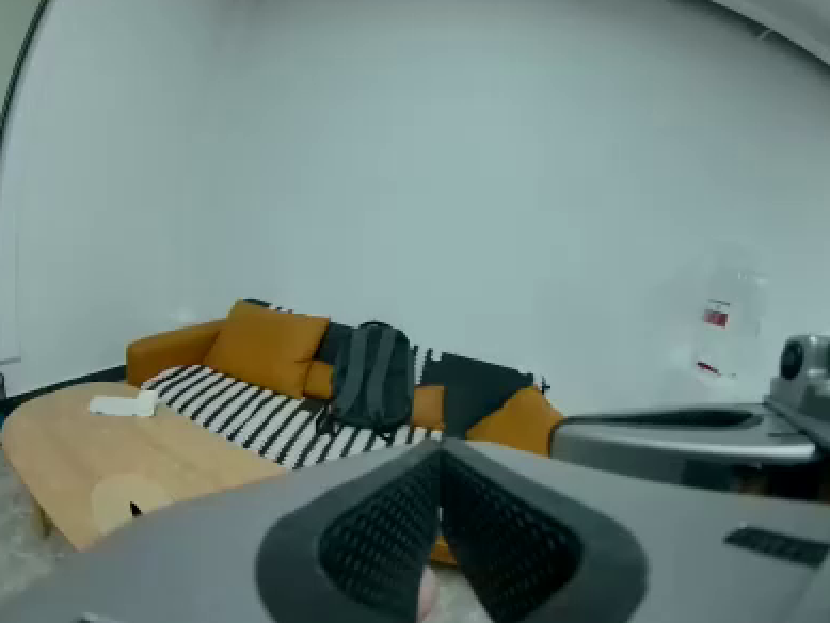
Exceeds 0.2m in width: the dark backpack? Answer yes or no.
Yes.
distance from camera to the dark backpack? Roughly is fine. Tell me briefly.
Roughly 1.2m.
